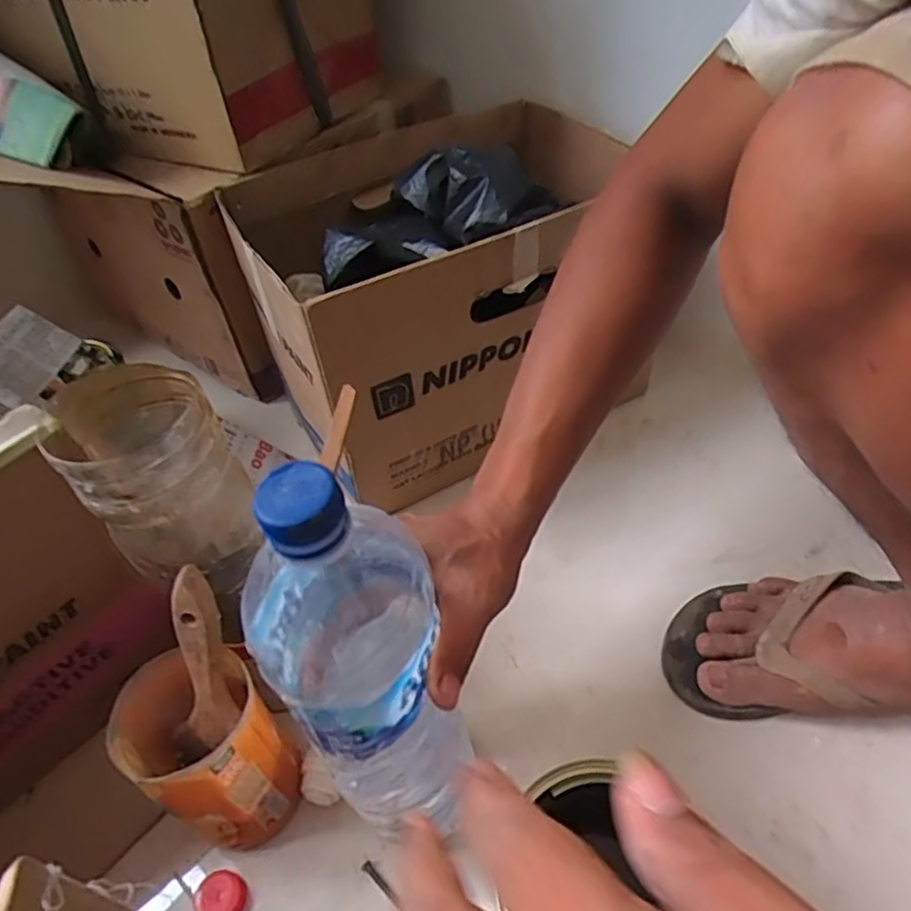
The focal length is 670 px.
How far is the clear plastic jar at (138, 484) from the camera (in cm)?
39.8
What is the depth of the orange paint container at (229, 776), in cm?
43.0
